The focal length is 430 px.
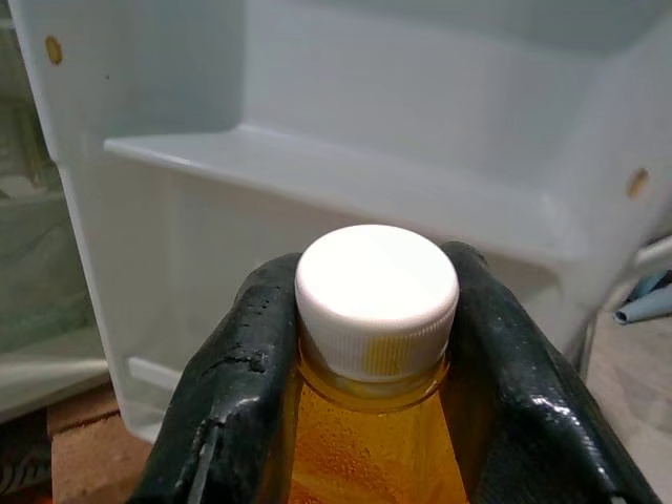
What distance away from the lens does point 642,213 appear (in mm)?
192

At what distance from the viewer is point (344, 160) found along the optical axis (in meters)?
0.280

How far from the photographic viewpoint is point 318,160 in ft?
0.908

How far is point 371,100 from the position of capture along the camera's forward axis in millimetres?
268

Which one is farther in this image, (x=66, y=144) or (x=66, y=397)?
(x=66, y=397)

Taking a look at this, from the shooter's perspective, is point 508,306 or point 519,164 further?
point 519,164

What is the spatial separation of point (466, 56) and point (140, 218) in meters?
0.274

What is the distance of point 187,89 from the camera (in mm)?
294

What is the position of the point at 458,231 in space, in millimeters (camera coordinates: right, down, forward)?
(68, -9, 236)

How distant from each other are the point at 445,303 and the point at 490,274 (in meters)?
0.016

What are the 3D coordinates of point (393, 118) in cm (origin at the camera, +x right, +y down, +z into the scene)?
(3.6, -8.3, 26.9)

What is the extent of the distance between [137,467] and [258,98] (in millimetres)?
501

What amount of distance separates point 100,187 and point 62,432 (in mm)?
427

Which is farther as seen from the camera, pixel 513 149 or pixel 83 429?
pixel 83 429

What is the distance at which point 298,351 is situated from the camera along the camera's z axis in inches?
2.95

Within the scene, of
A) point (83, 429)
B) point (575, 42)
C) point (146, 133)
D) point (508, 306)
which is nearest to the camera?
point (508, 306)

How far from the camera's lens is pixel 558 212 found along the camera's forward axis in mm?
251

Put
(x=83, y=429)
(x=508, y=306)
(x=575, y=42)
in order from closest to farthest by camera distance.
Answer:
(x=508, y=306), (x=575, y=42), (x=83, y=429)

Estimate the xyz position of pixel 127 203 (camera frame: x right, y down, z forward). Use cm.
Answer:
(-16.4, -3.4, 32.8)

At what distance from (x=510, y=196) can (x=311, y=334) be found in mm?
234

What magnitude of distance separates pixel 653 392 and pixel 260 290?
1.206 metres

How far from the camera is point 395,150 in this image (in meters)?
0.276

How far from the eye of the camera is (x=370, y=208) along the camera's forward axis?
0.807 feet
